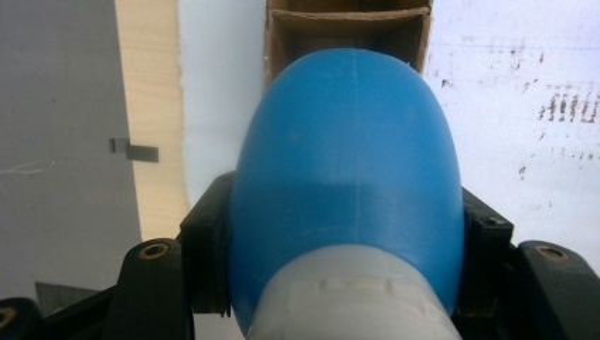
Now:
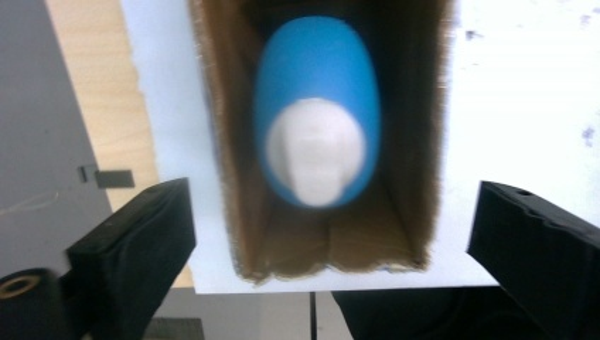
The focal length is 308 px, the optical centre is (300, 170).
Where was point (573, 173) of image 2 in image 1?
[509, 199]
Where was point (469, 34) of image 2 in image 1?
[443, 82]
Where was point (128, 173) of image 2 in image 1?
[155, 150]
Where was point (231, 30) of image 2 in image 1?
[277, 62]
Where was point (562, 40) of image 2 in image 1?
[509, 98]
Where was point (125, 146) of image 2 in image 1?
[157, 127]
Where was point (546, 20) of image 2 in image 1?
[500, 81]
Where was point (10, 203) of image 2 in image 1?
[4, 164]
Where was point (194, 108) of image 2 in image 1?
[222, 105]
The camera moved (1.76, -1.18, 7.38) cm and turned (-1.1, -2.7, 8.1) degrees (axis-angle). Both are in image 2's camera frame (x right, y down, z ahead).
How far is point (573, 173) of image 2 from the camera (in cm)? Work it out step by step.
Same point in image 1: (509, 199)
Lens distortion: small
Corrected for the turn = (509, 199) rotated by (1.1, 2.7, -8.1) degrees = (532, 162)
Parallax in x = 532 - 573 = -41 px
Pixels from centre = 532 - 300 = 232 px
Depth = (focal length * move right - pixels from centre * move ahead) / parallax = (308 * 1.76 - 232 * 7.38) / (-41) = (542.08 - 1712.16) / (-41) = -1170.08 / (-41) = 28.5 cm
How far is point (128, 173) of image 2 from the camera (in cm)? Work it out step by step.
Same point in image 1: (155, 150)
Lens distortion: small
Corrected for the turn = (155, 150) rotated by (1.1, 2.7, -8.1) degrees = (170, 164)
Parallax in x = 170 - 128 = 42 px
Pixels from centre = 170 - 300 = -130 px
Depth = (focal length * move right - pixels from centre * move ahead) / parallax = (308 * 1.76 - (-130) * 7.38) / 42 = (542.08 - (-959.4)) / 42 = 1501.48 / 42 = 35.7 cm
